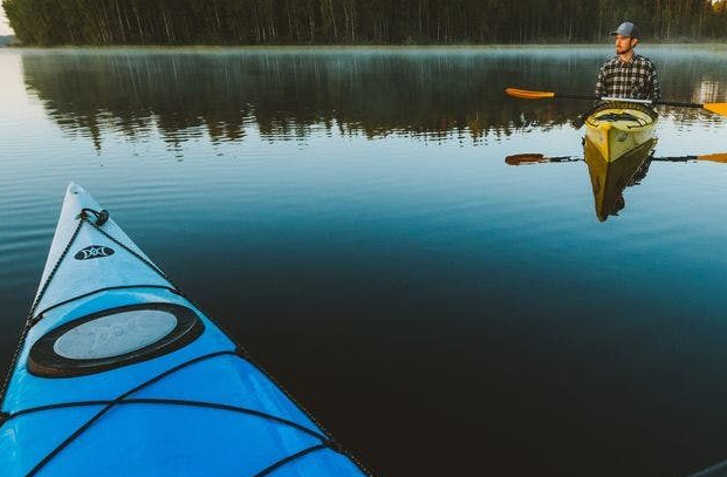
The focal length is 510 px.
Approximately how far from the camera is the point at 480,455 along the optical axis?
4.36 m

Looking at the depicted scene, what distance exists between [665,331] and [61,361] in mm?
5971

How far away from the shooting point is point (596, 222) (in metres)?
8.98

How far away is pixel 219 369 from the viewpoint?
14.0ft

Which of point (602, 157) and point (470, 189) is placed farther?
point (470, 189)

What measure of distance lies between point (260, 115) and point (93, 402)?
2064 centimetres

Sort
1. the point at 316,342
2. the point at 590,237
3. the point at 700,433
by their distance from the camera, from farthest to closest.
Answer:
the point at 590,237
the point at 316,342
the point at 700,433

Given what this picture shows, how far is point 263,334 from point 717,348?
543cm

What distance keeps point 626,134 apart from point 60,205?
38.3 feet

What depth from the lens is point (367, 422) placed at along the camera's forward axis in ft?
16.4

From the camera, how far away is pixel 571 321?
19.6 feet

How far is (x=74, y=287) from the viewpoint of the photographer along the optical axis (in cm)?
621

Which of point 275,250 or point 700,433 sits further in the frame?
point 275,250

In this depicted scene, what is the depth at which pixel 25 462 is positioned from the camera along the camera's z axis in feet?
12.1

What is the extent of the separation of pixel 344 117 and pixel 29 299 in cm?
1558

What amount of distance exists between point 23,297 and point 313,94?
24.4 m

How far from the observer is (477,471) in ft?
13.9

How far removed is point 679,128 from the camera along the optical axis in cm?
1760

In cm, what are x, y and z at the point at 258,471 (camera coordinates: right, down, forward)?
(-54, 135, 317)

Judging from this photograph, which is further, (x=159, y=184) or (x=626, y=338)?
(x=159, y=184)

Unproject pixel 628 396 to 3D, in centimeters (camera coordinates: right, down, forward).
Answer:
(272, 162, 465)

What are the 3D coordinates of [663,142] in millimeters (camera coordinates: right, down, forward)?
(10354, -3332, 15440)

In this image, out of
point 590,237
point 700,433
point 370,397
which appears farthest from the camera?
point 590,237
